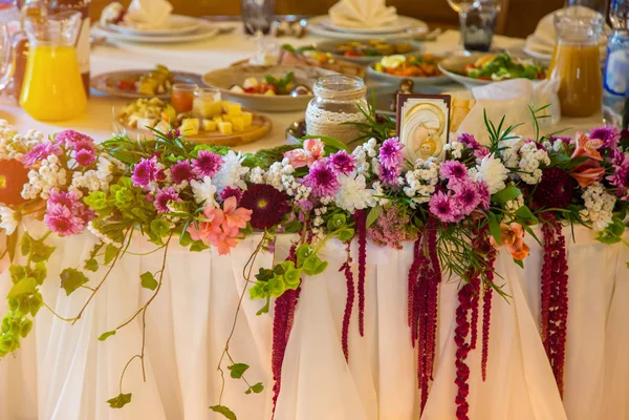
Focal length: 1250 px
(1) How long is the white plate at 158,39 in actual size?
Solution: 0.30m
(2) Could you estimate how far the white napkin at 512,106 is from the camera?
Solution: 2.16m
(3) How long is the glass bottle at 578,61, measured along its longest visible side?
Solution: 0.21m
